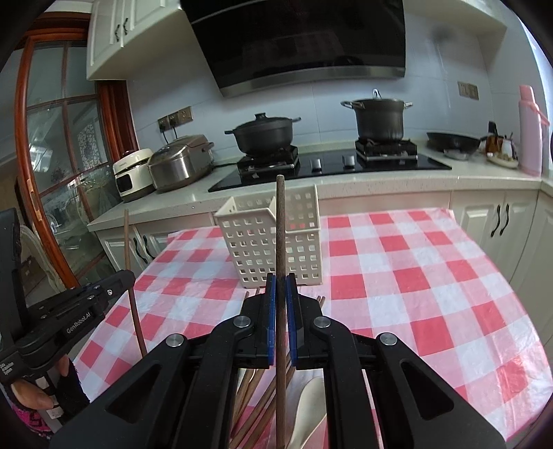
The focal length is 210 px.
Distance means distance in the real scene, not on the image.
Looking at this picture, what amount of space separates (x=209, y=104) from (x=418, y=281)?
3.967ft

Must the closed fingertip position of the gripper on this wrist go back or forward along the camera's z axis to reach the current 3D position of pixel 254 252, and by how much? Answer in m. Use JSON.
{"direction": "forward", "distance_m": 0.198}

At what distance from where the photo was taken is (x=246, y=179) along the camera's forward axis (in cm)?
69.5

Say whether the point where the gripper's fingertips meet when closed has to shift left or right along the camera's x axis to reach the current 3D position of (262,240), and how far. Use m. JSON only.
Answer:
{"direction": "left", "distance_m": 0.024}

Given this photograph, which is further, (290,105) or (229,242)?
(290,105)

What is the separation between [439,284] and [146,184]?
118.6cm

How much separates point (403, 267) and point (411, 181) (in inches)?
10.40

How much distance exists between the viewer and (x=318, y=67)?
742 mm

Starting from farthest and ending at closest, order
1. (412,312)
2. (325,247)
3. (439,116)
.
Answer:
(439,116) > (325,247) > (412,312)

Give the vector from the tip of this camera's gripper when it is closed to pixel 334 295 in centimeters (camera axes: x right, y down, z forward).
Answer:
(8.8, 6.8, 18.5)

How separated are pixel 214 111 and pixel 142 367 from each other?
1.221 metres

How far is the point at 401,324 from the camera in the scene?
0.766 ft

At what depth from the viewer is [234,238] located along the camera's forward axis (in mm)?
316

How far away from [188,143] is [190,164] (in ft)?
0.319

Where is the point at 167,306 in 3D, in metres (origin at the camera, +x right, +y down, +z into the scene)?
(-0.210, 0.150, 0.349)

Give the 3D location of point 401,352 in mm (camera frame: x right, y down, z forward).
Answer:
(41, 42, 54)

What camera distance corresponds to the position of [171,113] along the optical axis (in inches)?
40.69

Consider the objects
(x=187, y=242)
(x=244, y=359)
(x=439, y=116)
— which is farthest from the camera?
(x=439, y=116)

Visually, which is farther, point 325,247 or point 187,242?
point 187,242

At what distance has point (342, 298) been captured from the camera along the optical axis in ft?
0.997

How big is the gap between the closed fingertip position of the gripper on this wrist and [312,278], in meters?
0.218

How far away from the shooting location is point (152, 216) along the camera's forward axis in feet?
2.158

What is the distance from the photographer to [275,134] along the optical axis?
27.76 inches

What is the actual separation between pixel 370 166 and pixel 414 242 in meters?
0.310

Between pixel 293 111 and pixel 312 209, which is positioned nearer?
pixel 312 209

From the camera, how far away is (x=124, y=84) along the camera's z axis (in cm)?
92.0

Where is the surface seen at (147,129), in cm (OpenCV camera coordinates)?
(-86.1, -64.9, 110.1)
